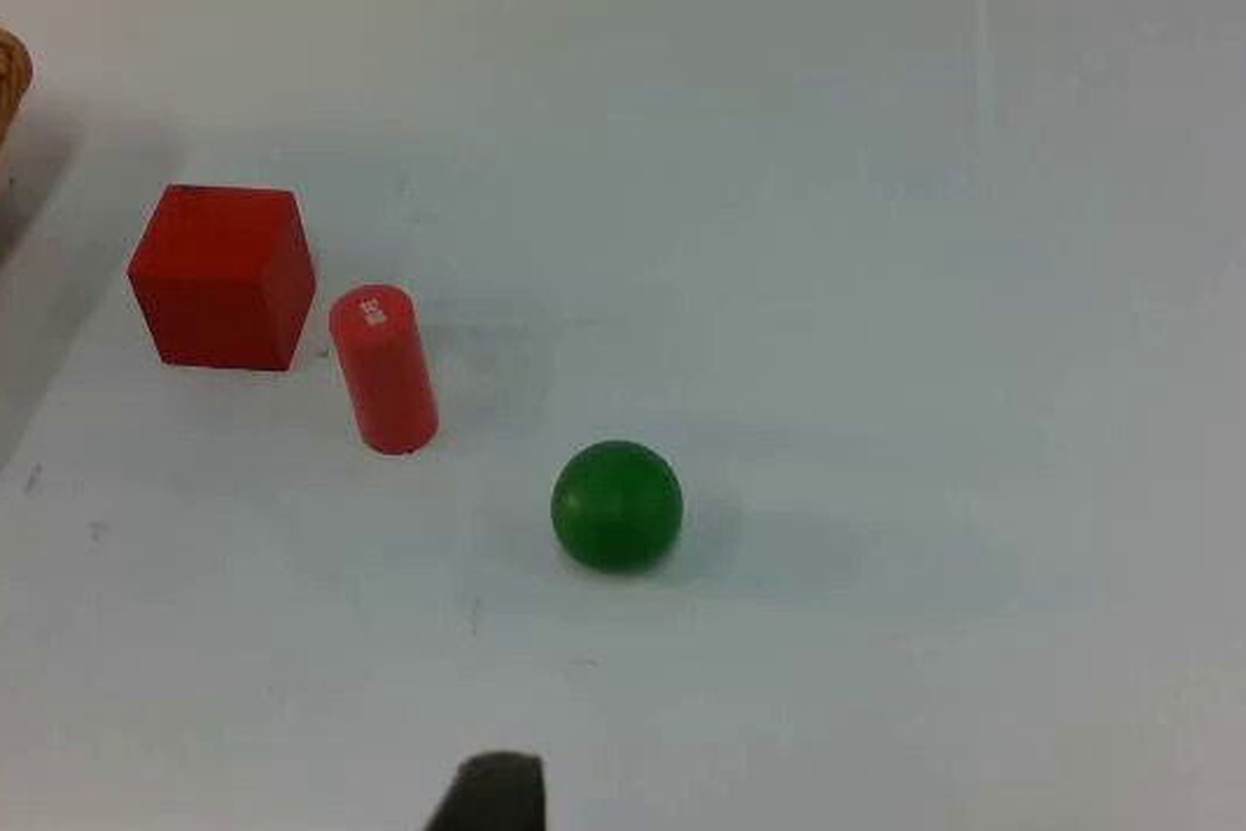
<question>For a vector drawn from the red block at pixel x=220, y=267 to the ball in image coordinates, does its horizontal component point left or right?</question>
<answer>right</answer>
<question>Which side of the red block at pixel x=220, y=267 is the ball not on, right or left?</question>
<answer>left</answer>
